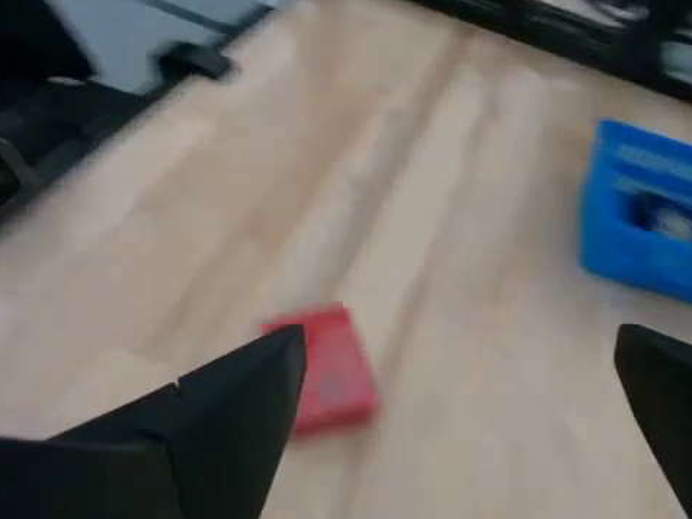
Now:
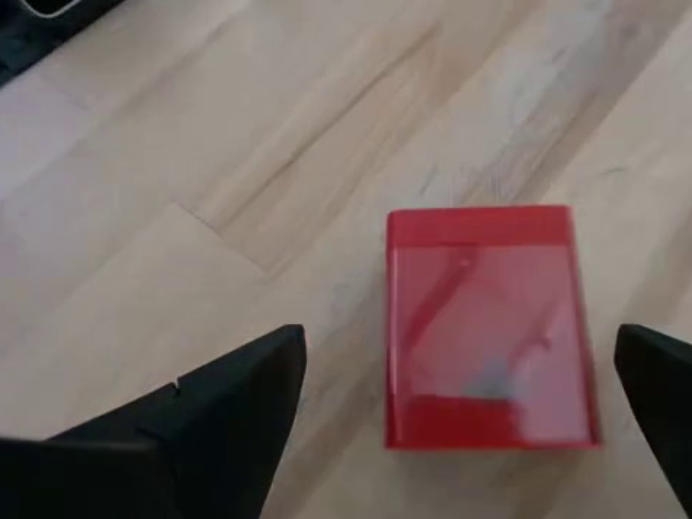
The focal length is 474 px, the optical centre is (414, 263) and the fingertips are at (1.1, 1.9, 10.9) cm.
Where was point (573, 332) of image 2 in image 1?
[358, 363]
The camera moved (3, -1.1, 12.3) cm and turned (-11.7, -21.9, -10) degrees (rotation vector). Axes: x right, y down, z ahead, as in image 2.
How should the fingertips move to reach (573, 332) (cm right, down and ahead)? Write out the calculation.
Same point in image 1: (358, 363)
Lens distortion: small
Corrected for the turn = (358, 363) rotated by (11.7, 21.9, 10) degrees = (533, 270)
Shift in y = 270 - 332 = -62 px
Pixels from centre = 270 - 263 = 7 px
Depth = (focal length * move down - pixels from centre * move ahead) / shift = (474 * (-1.1) - 7 * 12.3) / (-62) = (-521.4 - 86.1) / (-62) = -607.5 / (-62) = 9.8 cm
Right of the camera = (x - centre x) * depth / focal length = (573 - 414) * 9.8 / 474 = 3.3 cm
Down from the camera = (y - centre y) * depth / focal length = (332 - 263) * 9.8 / 474 = 1.4 cm
Offset = (right, down, depth) - fingertips = (3.3, 1.4, 9.8) - (1.1, 1.9, 10.9) = (2.2, -0.5, -1.1) cm
Would the fingertips close on that exact spot? maybe
